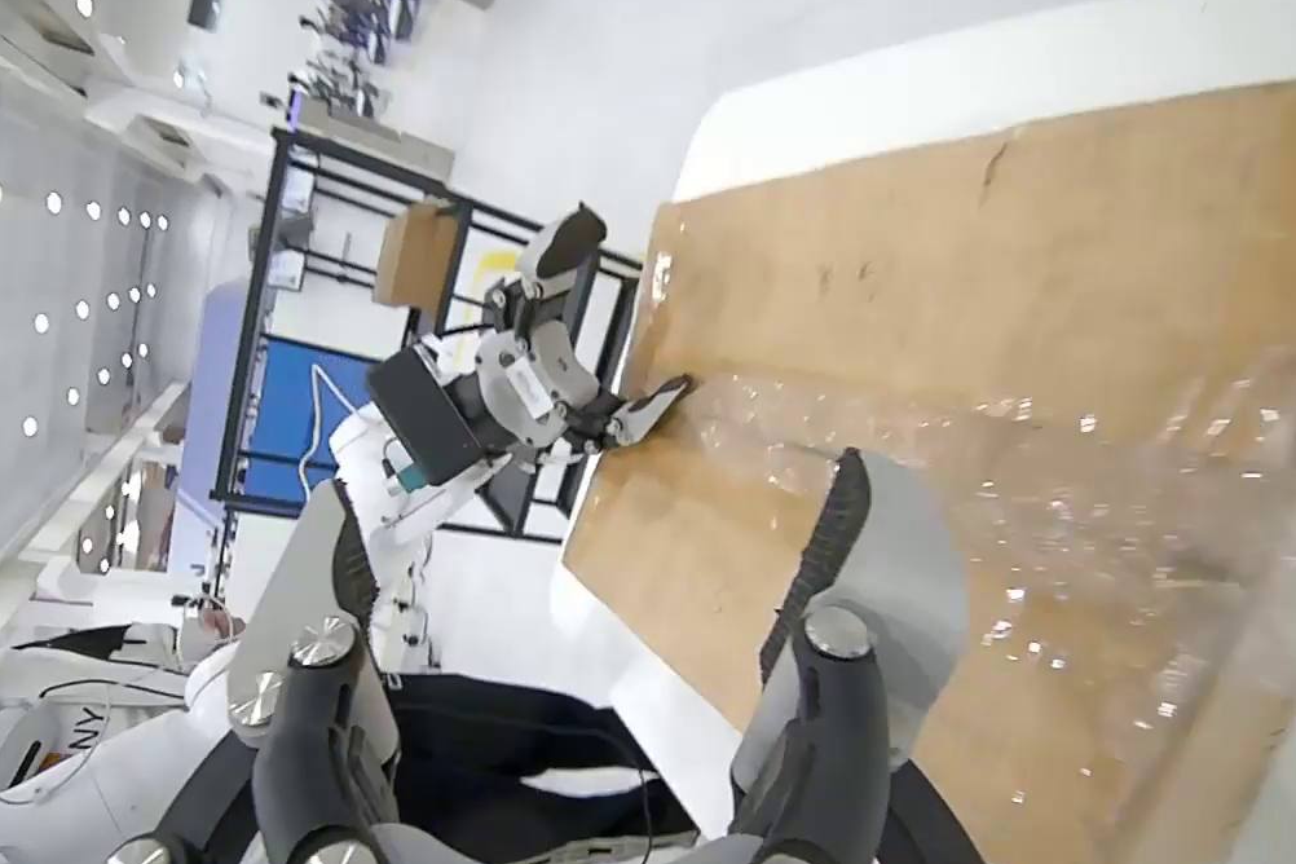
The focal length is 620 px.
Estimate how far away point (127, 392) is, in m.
5.93
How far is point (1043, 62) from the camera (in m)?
0.33
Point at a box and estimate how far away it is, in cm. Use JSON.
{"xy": [419, 245], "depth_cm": 137.0}
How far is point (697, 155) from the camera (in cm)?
61.8
